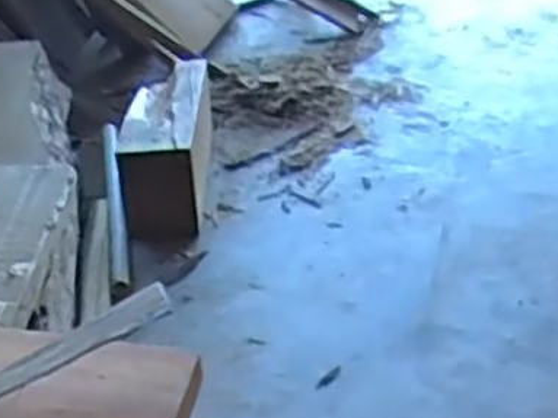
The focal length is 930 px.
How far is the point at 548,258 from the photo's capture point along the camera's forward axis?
4.027 ft

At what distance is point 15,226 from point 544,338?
0.631 m

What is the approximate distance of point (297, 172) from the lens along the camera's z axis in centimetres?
145.3

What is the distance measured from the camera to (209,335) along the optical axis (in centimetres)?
114.5

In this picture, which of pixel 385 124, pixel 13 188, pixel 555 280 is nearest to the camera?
pixel 13 188

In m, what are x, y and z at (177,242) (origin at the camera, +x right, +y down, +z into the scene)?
(-0.148, 0.049, 1.354)

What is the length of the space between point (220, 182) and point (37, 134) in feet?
1.090

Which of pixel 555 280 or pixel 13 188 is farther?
pixel 555 280

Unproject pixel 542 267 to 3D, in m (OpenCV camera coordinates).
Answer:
(0.325, 0.071, 1.214)

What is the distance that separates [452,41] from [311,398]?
1012 millimetres

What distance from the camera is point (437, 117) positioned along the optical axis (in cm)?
159.5

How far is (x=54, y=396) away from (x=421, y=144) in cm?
104.9

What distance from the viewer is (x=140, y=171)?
4.219 ft

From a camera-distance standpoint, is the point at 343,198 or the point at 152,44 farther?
the point at 152,44

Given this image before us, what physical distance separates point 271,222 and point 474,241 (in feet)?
0.928

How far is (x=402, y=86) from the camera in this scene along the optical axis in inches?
67.05

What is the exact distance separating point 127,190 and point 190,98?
0.194 m

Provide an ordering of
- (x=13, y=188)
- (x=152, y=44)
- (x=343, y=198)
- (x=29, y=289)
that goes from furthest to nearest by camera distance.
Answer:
(x=152, y=44) > (x=343, y=198) > (x=13, y=188) > (x=29, y=289)

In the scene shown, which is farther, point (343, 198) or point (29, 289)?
point (343, 198)

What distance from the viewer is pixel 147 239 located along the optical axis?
134.3 cm

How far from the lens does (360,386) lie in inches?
41.84

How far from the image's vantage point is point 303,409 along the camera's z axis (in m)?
1.046

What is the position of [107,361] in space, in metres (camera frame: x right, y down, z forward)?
(-0.106, 0.094, 0.572)
